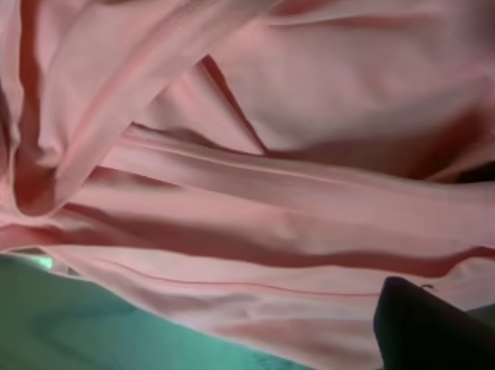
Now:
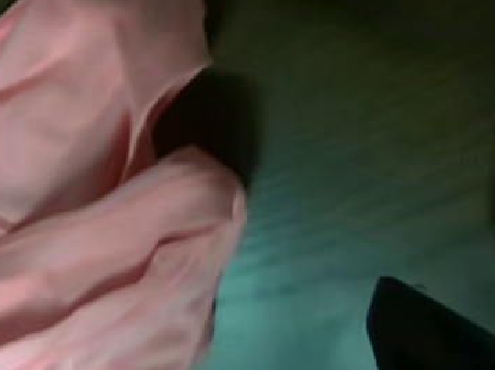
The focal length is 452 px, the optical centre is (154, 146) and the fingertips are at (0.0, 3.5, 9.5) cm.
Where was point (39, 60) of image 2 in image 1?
[411, 6]
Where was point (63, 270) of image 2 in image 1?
[327, 222]
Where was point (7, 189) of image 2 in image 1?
[283, 112]
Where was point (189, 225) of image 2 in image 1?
out of view
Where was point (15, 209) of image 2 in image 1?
[277, 137]
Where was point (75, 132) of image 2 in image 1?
[398, 95]
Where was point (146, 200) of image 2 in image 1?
out of view
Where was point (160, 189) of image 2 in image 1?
out of view
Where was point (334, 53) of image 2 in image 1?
out of view
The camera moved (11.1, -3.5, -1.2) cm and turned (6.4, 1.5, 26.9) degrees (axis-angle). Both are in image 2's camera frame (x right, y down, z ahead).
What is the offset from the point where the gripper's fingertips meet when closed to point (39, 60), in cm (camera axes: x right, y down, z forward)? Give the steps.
Same point in image 1: (411, 6)
Lens distortion: small
Without the rotation = (411, 6) rotated by (-6.4, -1.5, -26.9) degrees = (311, -33)
Shift in x = 311 - 39 = 272 px
Pixels from centre = 311 - 154 = 157 px
Depth = (focal length × move right - pixels from centre × move ahead) / shift = (452 × 11.1 - 157 × (-1.2)) / 272 = (5017.2 - (-188.4)) / 272 = 5205.6 / 272 = 19.1 cm
Right of the camera = (x - centre x) × depth / focal length = (39 - 154) × 19.1 / 452 = -4.9 cm
Down from the camera = (y - centre y) × depth / focal length = (60 - 146) × 19.1 / 452 = -3.6 cm
From the fingertips = (right, down, depth) - fingertips = (-4.9, -3.6, 19.1) - (0.0, 3.5, 9.5) = (-4.9, -7.1, 9.6) cm
Between the fingers? no
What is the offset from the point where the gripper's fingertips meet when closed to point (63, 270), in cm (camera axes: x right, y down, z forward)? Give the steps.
Same point in image 1: (327, 222)
Lens distortion: small
Without the rotation = (327, 222) rotated by (-6.4, -1.5, -26.9) degrees = (344, 187)
Shift in x = 344 - 63 = 281 px
Pixels from centre = 344 - 154 = 190 px
Depth = (focal length × move right - pixels from centre × move ahead) / shift = (452 × 11.1 - 190 × (-1.2)) / 281 = (5017.2 - (-228)) / 281 = 5245.2 / 281 = 18.7 cm
Right of the camera = (x - centre x) × depth / focal length = (63 - 154) × 18.7 / 452 = -3.8 cm
Down from the camera = (y - centre y) × depth / focal length = (270 - 146) × 18.7 / 452 = 5.1 cm
From the fingertips = (right, down, depth) - fingertips = (-3.8, 5.1, 18.7) - (0.0, 3.5, 9.5) = (-3.8, 1.6, 9.2) cm
Between the fingers? no
